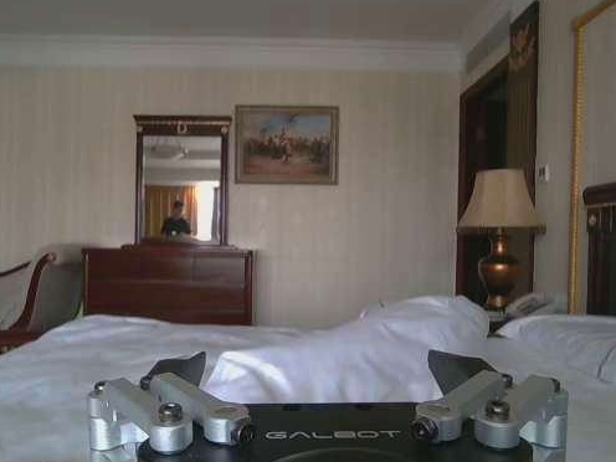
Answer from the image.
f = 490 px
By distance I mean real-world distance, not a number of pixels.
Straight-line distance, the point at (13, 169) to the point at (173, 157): 126 cm.
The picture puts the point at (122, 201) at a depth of 377 cm.
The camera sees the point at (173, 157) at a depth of 375 cm.
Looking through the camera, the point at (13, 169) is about 373 cm away.
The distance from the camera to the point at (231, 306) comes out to 332 cm.
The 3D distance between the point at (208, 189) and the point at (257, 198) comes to 39 cm.
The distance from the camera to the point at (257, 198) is 382 cm.
